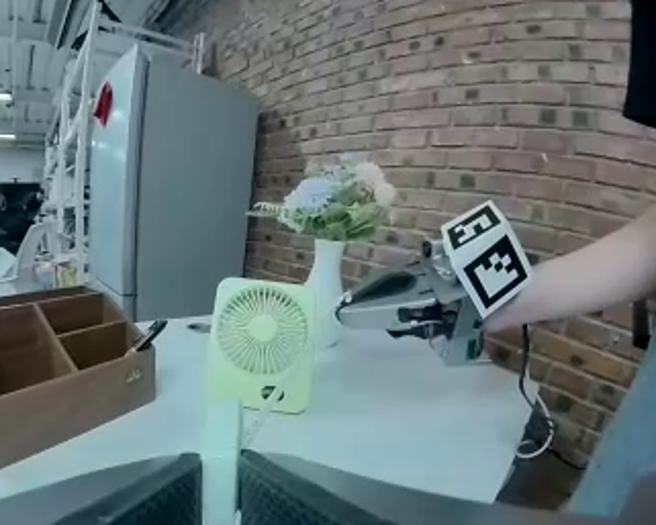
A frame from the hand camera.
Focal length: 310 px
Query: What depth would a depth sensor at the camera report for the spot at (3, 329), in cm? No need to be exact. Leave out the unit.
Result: 19
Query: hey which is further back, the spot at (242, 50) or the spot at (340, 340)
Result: spot at (242, 50)
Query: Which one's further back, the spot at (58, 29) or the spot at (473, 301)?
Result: spot at (58, 29)
